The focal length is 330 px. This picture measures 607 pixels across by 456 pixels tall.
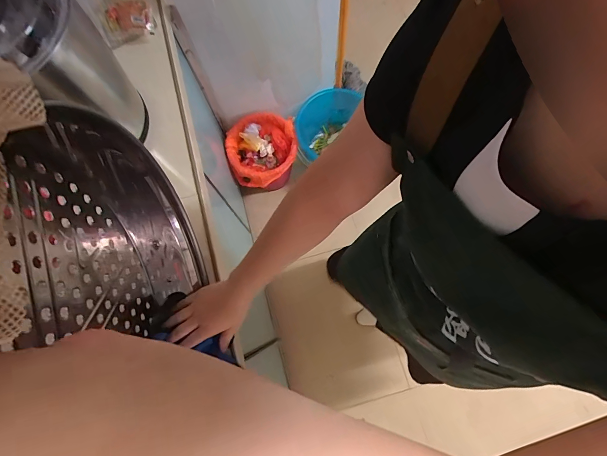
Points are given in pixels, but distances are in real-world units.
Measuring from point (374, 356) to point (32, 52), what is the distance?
1348mm

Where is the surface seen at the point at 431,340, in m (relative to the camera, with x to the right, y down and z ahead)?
(0.195, 0.170, 0.499)

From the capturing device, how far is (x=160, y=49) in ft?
2.465

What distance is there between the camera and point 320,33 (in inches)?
37.21

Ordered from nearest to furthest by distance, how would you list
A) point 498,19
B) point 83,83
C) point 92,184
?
point 498,19
point 92,184
point 83,83

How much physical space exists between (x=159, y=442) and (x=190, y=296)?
0.450 m

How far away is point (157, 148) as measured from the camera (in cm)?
77.4

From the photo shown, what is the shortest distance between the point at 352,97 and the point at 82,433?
4.876 ft

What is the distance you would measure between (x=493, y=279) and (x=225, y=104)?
1.223 metres

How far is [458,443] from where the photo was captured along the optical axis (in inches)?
46.08

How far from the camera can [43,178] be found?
0.354m

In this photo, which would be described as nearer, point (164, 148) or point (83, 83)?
point (83, 83)

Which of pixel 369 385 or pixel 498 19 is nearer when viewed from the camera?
pixel 498 19

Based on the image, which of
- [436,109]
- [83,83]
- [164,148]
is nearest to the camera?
[436,109]

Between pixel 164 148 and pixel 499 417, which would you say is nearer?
pixel 164 148

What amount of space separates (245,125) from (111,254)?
91.5cm

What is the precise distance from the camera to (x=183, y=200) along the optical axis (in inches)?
35.41

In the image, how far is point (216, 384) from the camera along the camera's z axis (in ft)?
0.480

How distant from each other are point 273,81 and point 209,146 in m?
0.373

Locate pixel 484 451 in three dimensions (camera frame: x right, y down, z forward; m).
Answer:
(0.627, 0.773, 1.138)

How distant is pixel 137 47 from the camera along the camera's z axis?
716mm

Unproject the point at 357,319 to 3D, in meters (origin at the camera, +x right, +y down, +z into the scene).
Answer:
(0.221, 0.373, 1.342)

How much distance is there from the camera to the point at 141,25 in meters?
0.684
